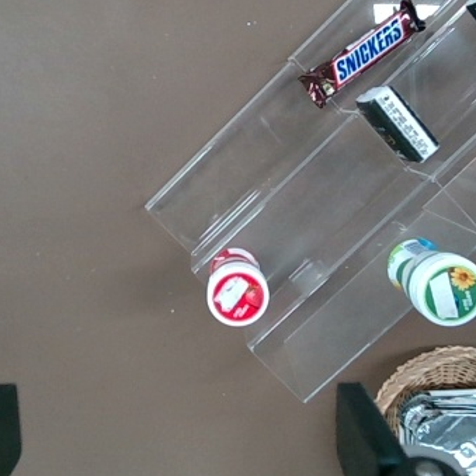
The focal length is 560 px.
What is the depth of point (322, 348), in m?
0.582
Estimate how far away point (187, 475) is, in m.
0.673
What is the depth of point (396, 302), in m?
0.577
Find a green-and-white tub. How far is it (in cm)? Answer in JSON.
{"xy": [438, 287], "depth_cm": 38.3}
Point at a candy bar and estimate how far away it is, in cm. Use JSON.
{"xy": [364, 55], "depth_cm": 52.4}
